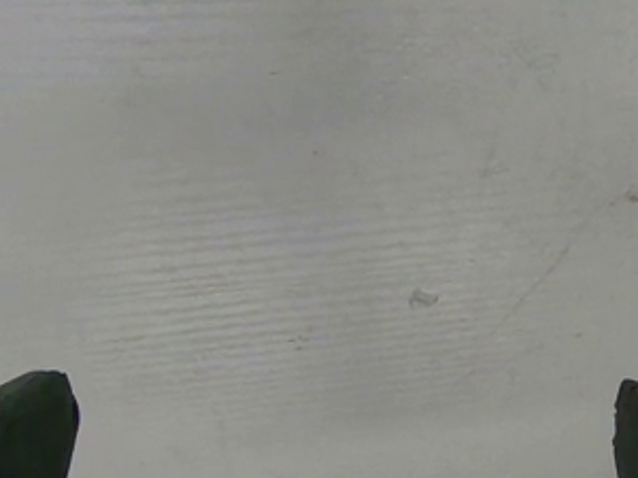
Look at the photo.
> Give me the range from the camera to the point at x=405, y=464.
30.2cm
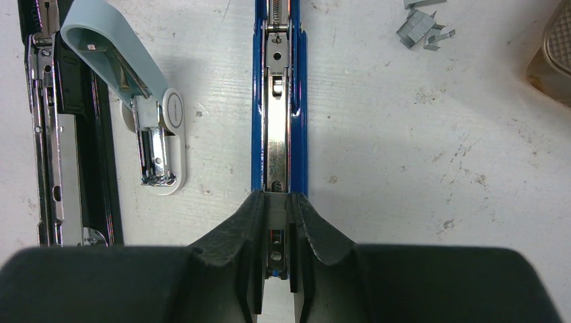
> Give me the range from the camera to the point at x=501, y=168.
17.7cm
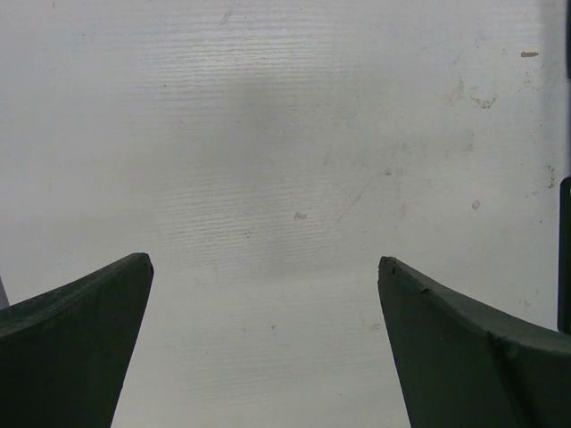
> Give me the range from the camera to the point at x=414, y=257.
31.0cm
